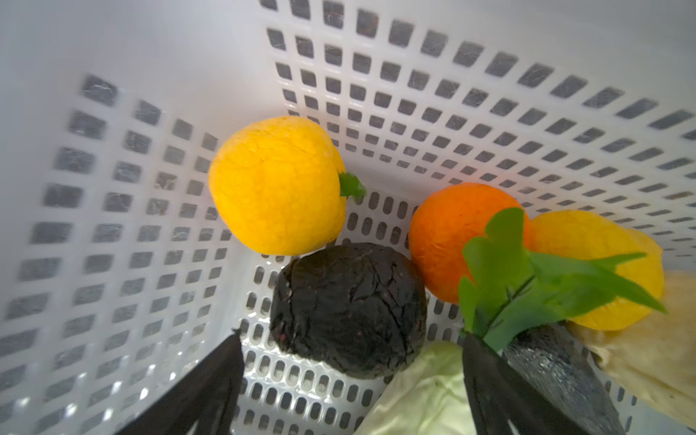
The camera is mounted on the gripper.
The off-center distance of the yellow fruit from the gripper centerline is 3 centimeters to the left.
For the jaws to point directly at the dark ball, the camera frame direction is up.
For pointing at the yellow fruit, the required shift in the wrist image is up.
